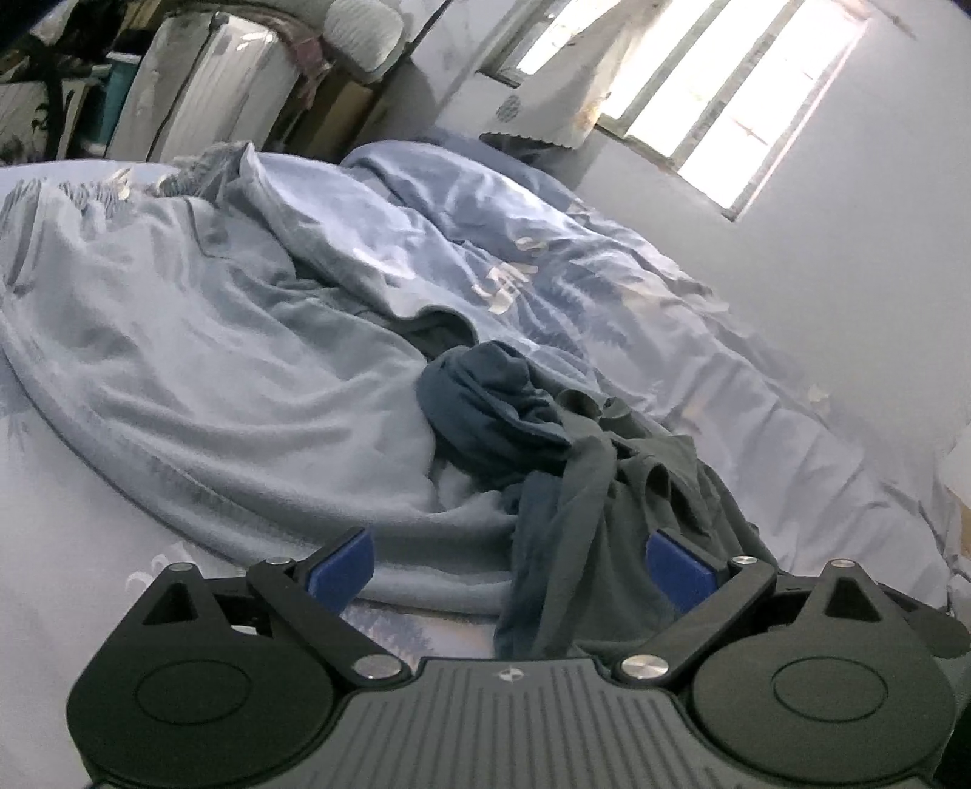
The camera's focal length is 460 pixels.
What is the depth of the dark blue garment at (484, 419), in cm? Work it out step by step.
Actual size ≈ 8.6 cm
Opposite edges: (437, 440), (547, 393)
Size in pixels = √((547 - 437)² + (440 - 393)²) = 120 px
Distance = focal length · actual size / size in pixels = 460 · 8.6 / 120 = 33.0 cm
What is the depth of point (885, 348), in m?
1.053
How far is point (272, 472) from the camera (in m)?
0.217
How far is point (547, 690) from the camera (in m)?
0.055
